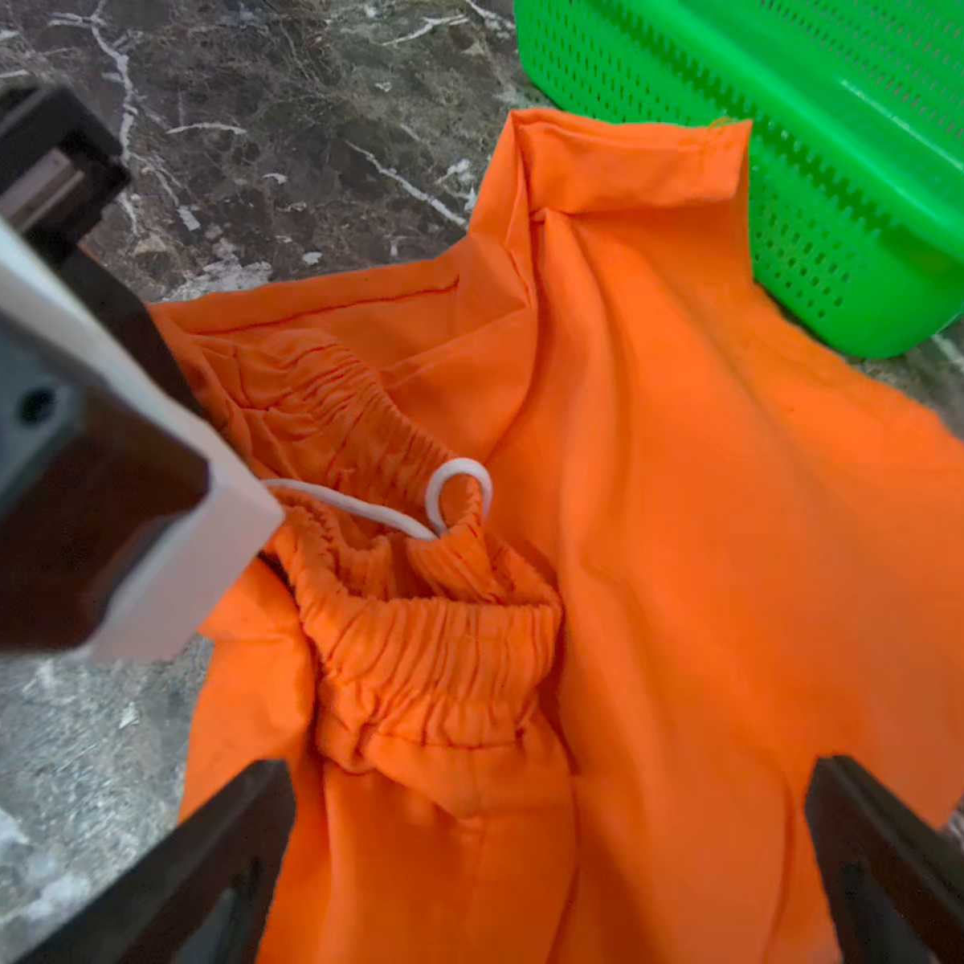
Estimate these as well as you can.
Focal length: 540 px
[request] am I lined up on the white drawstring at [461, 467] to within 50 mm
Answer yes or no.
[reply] yes
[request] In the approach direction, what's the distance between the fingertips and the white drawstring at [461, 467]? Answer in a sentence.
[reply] The gripper's remaining advance to be level with the white drawstring at [461, 467] is 12.4 cm.
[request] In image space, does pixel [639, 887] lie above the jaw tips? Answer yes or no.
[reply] No.
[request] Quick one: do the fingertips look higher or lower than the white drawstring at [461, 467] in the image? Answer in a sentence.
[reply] The fingertips are lower in the image.
